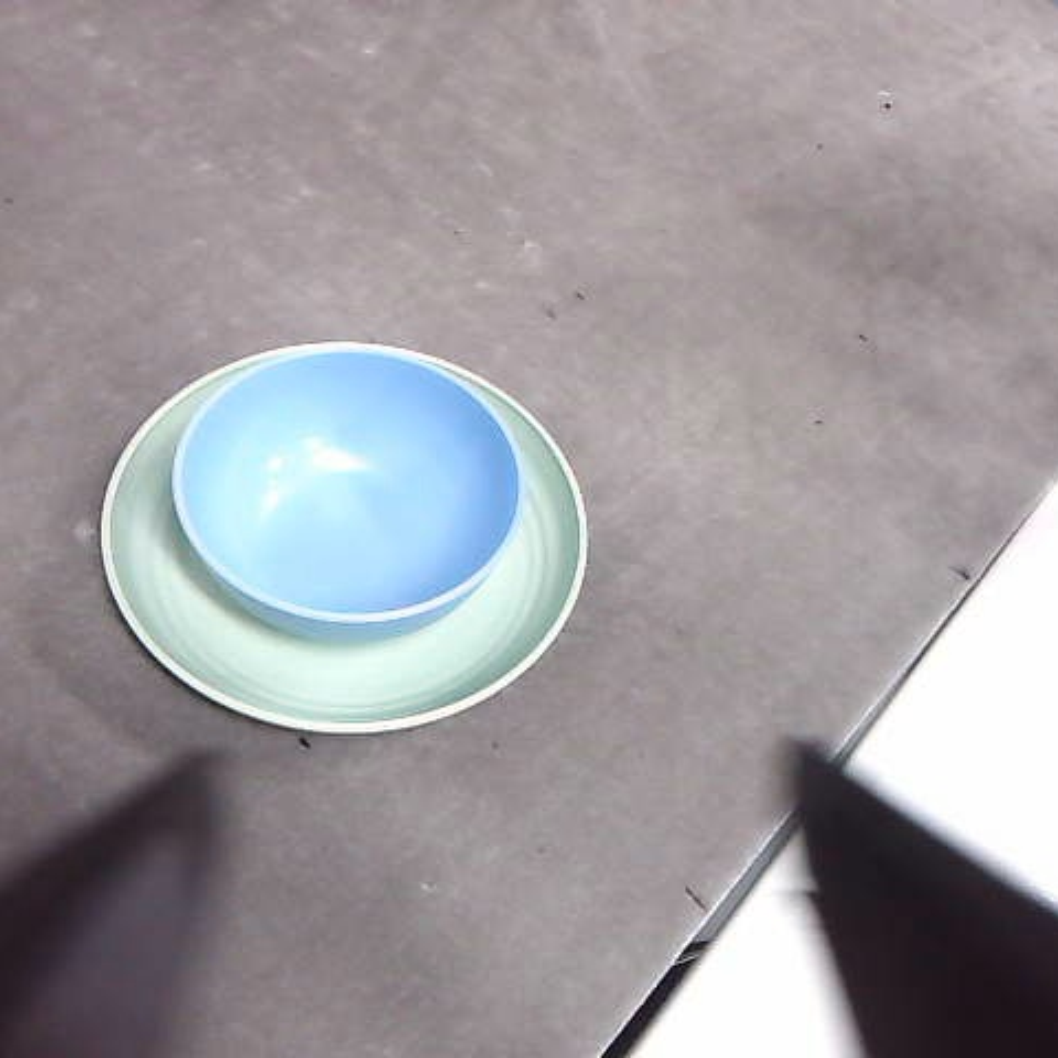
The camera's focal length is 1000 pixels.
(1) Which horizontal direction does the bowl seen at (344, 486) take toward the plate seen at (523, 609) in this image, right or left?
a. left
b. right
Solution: b
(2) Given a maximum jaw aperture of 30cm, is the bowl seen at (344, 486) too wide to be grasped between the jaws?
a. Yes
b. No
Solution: b
